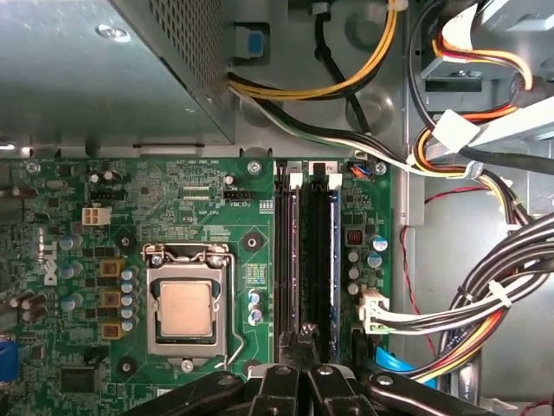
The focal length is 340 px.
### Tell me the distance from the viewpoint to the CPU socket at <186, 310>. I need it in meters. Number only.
0.196

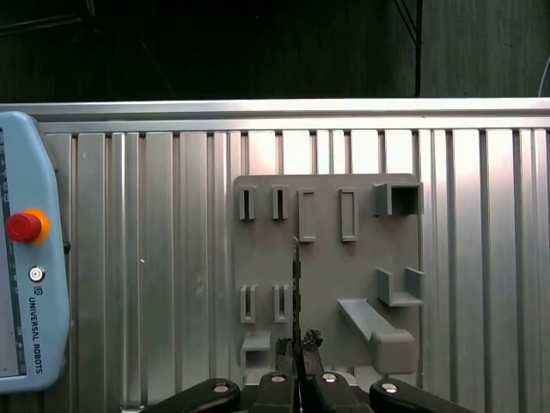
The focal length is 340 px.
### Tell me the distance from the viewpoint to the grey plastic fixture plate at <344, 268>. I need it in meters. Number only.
0.382

